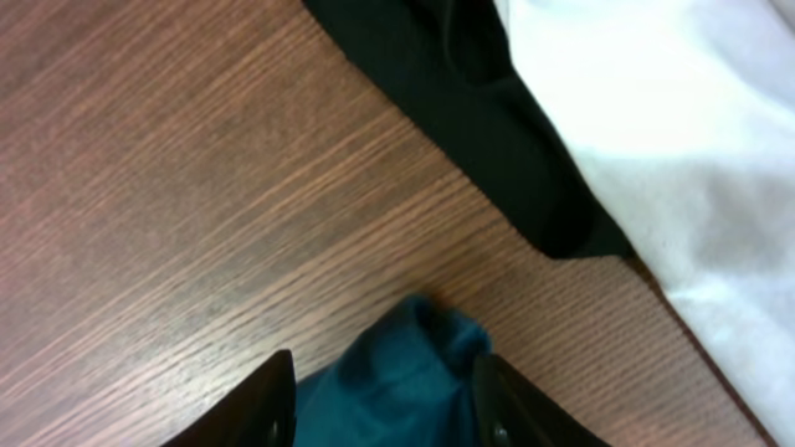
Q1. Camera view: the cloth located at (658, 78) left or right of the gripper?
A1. right

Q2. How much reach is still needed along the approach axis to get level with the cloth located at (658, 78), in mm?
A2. About 29 millimeters, forward only.

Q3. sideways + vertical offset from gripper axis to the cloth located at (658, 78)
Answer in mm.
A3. Move the gripper 63 millimeters to the right and 63 millimeters up.

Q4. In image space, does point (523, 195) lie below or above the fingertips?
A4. In the picture, point (523, 195) is above the fingertips.

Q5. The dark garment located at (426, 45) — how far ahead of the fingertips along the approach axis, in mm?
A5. About 56 millimeters.

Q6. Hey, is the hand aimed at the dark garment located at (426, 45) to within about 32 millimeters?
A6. No.

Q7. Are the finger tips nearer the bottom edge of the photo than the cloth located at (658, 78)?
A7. Yes.

